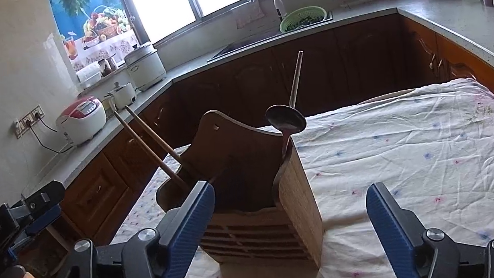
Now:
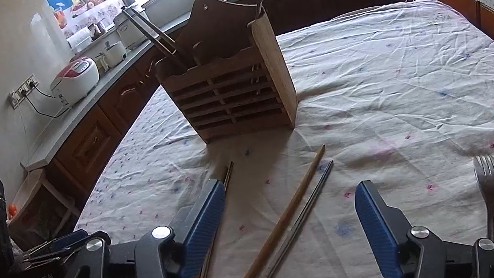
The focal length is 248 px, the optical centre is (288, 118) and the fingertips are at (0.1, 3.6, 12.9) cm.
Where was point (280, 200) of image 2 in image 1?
out of view
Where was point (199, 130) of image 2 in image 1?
[210, 254]
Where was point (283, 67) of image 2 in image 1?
[312, 208]
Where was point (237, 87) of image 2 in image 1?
[257, 237]
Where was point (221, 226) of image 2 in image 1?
out of view
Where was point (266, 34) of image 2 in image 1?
[295, 181]
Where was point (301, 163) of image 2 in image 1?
out of view
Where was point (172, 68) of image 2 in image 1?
[174, 194]
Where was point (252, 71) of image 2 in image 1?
[276, 225]
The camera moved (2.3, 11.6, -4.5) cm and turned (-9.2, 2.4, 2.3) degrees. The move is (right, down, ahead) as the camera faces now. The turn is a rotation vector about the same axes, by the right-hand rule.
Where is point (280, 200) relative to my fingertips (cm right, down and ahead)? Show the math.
In image 1: out of view, so can't triangulate
Depth ≈ 23.2 cm
Right of the camera ≈ -0.8 cm
Down from the camera ≈ 7.9 cm
Offset = (right, down, depth) - fingertips = (-0.8, 7.9, 23.2) - (0.1, 3.6, 12.9) = (-0.9, 4.3, 10.3) cm
Between the fingers? no
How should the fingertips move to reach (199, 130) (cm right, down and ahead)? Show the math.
In image 1: (210, 254)
Lens distortion: too large to triangulate
Depth ≈ 33.8 cm
Right of the camera ≈ -12.8 cm
Down from the camera ≈ 1.6 cm
Offset = (right, down, depth) - fingertips = (-12.8, 1.6, 33.8) - (0.1, 3.6, 12.9) = (-12.9, -2.0, 20.9) cm
Between the fingers? no
